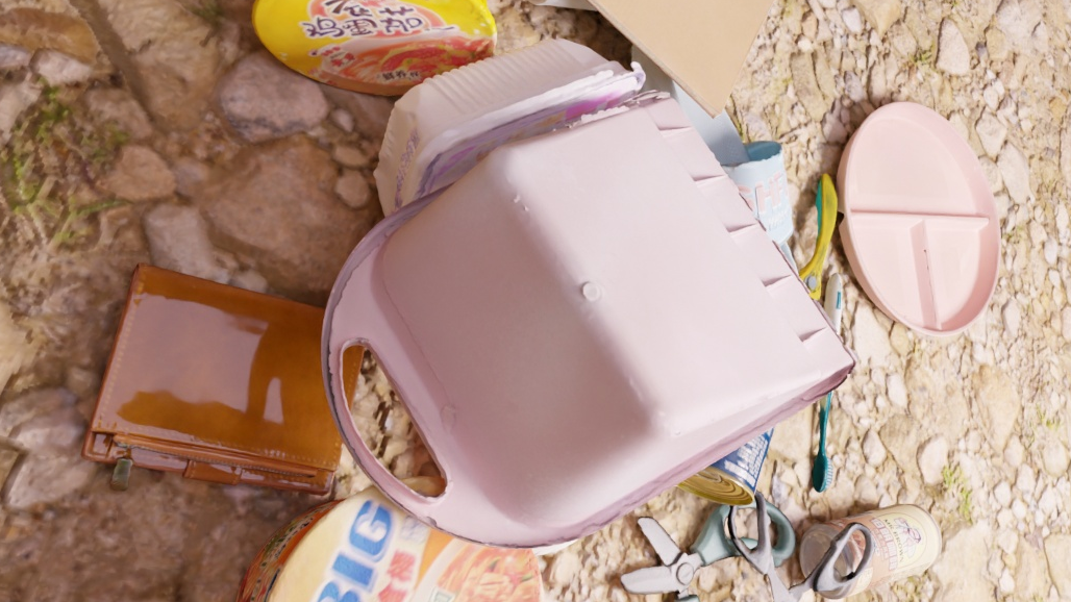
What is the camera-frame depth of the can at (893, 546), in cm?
78.1
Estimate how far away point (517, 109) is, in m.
0.578
